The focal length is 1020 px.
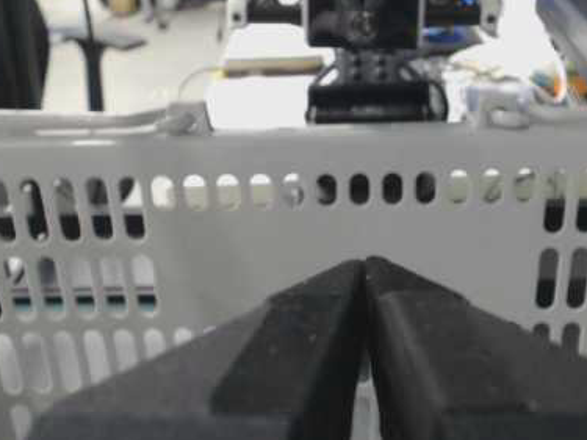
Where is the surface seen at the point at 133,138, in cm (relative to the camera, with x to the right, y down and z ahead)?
(-6.1, -3.1, 39.3)

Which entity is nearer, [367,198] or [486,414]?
[486,414]

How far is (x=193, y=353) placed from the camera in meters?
0.11

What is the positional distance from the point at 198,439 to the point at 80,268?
0.33m

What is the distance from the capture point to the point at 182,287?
418 mm

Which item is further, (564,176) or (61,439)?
(564,176)

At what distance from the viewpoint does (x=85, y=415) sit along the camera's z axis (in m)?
0.09

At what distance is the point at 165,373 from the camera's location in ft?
0.33

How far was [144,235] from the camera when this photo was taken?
1.304 ft

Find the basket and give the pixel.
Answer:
(321, 157)

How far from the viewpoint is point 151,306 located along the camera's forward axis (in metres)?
0.41

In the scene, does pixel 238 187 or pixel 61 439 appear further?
pixel 238 187

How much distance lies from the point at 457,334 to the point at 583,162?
29.3 centimetres

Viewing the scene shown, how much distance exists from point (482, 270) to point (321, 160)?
3.17 inches

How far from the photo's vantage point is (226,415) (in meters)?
0.09

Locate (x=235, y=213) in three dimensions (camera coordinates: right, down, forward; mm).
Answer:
(-23, -2, 401)

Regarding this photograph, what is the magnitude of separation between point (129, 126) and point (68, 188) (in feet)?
0.11

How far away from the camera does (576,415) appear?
8.5cm
